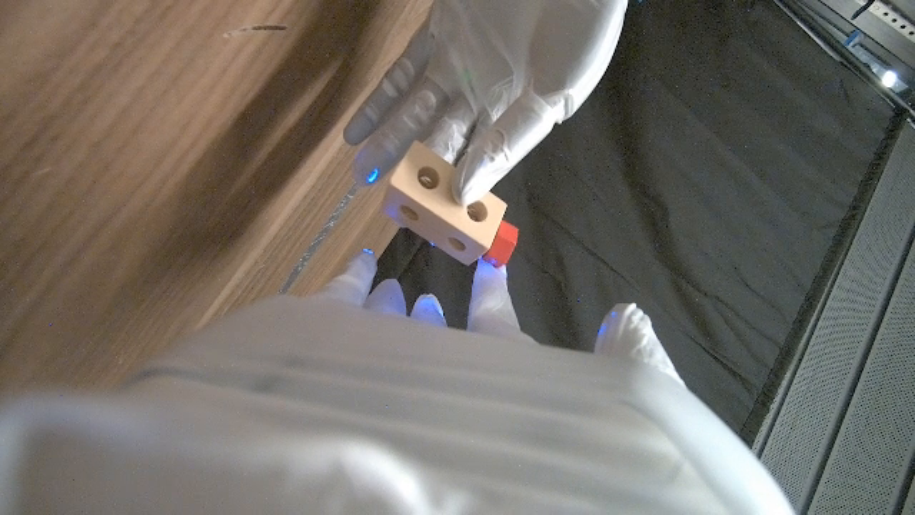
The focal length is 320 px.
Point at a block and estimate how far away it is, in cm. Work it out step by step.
Location: (459, 228)
Opposite edges: (394, 171), (492, 242)
Span in pixels = √((492 - 394)² + (242 - 171)²) = 121 px
True span ≈ 6.6 cm
Distance from the camera = focal length × true span / span in pixels = 320 × 6.6 / 121 = 17.5 cm
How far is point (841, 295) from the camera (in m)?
1.21
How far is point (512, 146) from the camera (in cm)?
18.1
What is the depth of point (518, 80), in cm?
19.4
